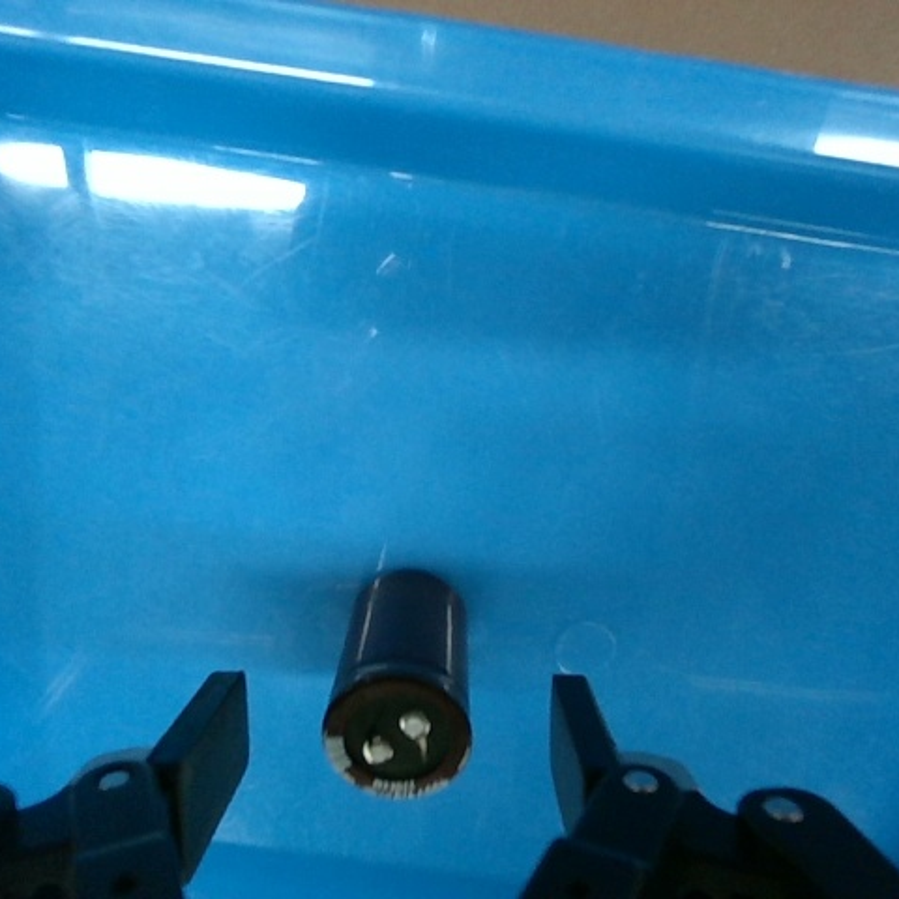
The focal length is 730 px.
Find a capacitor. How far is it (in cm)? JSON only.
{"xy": [396, 720], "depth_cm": 14.5}
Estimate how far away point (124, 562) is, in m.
0.184
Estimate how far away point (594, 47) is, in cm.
12.3
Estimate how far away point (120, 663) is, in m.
0.194
